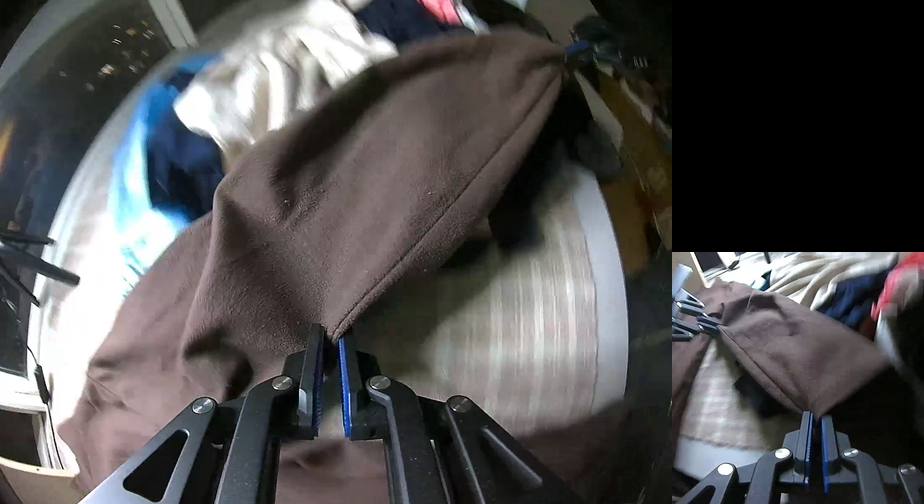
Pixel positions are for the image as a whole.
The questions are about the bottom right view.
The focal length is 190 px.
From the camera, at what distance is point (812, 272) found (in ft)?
0.911

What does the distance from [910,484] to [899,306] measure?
142 mm

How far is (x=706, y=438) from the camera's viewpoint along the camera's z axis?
0.928ft

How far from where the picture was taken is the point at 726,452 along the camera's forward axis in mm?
259

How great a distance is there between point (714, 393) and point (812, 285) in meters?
0.249

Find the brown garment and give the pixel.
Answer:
(792, 348)

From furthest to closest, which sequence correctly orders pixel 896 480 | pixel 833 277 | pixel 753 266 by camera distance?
pixel 753 266, pixel 833 277, pixel 896 480

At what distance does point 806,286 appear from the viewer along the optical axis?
269mm

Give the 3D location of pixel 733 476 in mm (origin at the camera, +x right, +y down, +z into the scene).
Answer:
(-28, 41, 68)

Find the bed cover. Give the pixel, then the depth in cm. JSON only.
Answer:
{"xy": [716, 409], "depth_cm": 29.9}

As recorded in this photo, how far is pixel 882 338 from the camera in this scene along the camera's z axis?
16.3 cm

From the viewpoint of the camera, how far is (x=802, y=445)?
8.7cm

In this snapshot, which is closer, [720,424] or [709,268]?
[720,424]

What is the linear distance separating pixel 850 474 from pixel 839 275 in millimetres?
256

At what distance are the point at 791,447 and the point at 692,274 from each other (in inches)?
32.68

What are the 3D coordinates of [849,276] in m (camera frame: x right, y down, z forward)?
(0.070, -0.144, 0.228)

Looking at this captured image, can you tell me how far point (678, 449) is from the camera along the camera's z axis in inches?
11.69

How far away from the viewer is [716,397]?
311 millimetres

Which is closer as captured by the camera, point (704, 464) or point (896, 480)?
point (896, 480)
